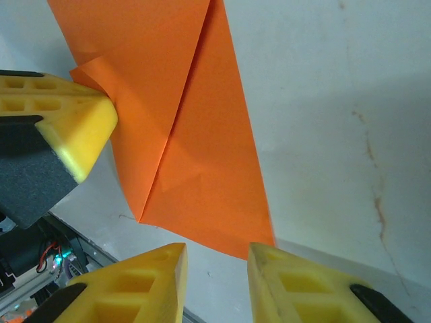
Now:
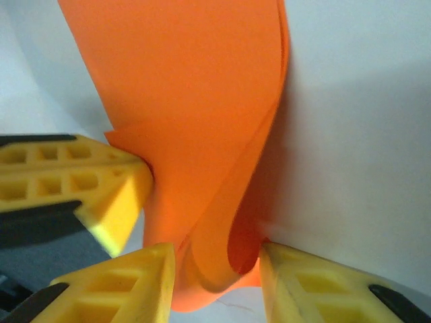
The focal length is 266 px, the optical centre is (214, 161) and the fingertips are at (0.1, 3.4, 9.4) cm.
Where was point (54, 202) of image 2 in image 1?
[15, 114]
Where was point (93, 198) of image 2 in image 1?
[55, 116]
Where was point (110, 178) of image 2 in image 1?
[72, 104]
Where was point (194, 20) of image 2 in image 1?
out of view
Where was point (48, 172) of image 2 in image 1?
[13, 96]
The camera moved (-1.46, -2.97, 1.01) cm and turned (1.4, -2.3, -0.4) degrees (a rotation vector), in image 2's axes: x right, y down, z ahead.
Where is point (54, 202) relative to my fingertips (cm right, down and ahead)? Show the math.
Same point in image 1: (15, 114)
Lens distortion: small
Without the rotation = (15, 114) rotated by (-1.4, 2.3, 0.4) degrees = (32, 121)
Parallax in y = 121 - 202 = -81 px
Pixels from centre = 121 - 161 = -40 px
Depth = (focal length * move down - pixels from centre * move ahead) / parallax = (266 * (-2.97) - (-40) * 1.01) / (-81) = (-790.02 - (-40.4)) / (-81) = -749.62 / (-81) = 9.3 cm
Right of the camera = (x - centre x) * depth / focal length = (54 - 214) * 9.3 / 266 = -5.6 cm
Down from the camera = (y - centre y) * depth / focal length = (202 - 161) * 9.3 / 266 = 1.4 cm
Offset = (right, down, depth) - fingertips = (-5.6, 1.4, 9.3) - (0.1, 3.4, 9.4) = (-5.7, -2.0, -0.1) cm
If I closed now, would that point be between the fingertips? no
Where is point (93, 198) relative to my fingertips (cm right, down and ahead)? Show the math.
Same point in image 1: (55, 116)
Lens distortion: small
Without the rotation = (55, 116) rotated by (-1.4, 2.3, 0.4) degrees = (70, 123)
Parallax in y = 123 - 198 = -75 px
Pixels from centre = 123 - 161 = -38 px
Depth = (focal length * move down - pixels from centre * move ahead) / parallax = (266 * (-2.97) - (-38) * 1.01) / (-75) = (-790.02 - (-38.38)) / (-75) = -751.64 / (-75) = 10.0 cm
Right of the camera = (x - centre x) * depth / focal length = (93 - 214) * 10.0 / 266 = -4.5 cm
Down from the camera = (y - centre y) * depth / focal length = (198 - 161) * 10.0 / 266 = 1.4 cm
Offset = (right, down, depth) - fingertips = (-4.5, 1.4, 10.0) - (0.1, 3.4, 9.4) = (-4.6, -2.0, 0.6) cm
If I closed now, would that point be between the fingertips? maybe
